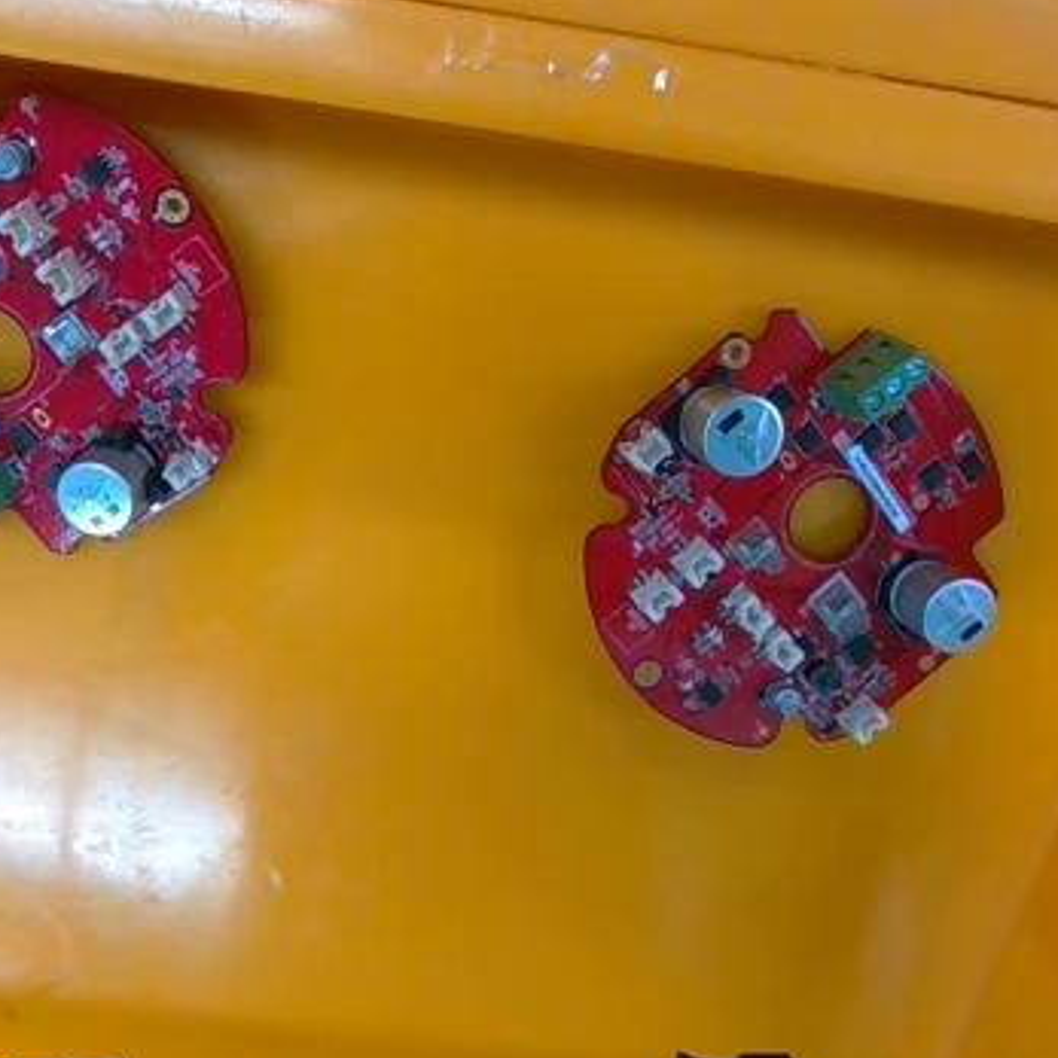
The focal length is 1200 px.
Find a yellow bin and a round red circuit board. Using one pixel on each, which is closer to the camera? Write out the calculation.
Yellow bin: pixel (492, 28), depth ~ 16.4 cm
Round red circuit board: pixel (705, 599), depth ~ 25.1 cm
Depths: 16.4 < 25.1
Answer: yellow bin
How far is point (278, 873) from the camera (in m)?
0.294
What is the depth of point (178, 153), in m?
0.230
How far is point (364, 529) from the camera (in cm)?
26.0
